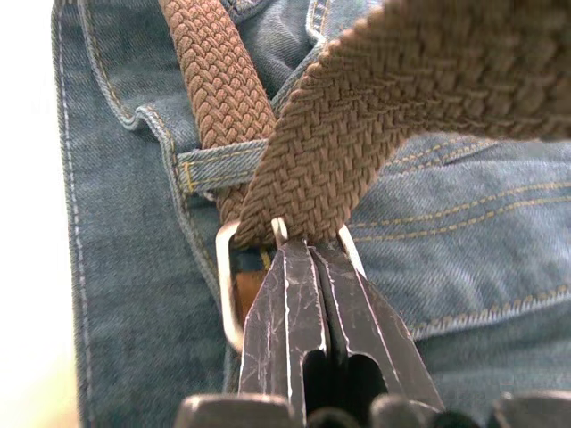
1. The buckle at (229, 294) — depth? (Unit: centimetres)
9.2 cm
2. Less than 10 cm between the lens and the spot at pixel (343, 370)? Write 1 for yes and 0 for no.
1
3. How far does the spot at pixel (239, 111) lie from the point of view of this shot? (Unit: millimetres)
117 mm
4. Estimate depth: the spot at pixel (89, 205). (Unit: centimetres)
12.1 cm
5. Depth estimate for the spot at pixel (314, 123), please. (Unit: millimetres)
83 mm
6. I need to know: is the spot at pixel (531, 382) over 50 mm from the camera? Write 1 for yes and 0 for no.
1
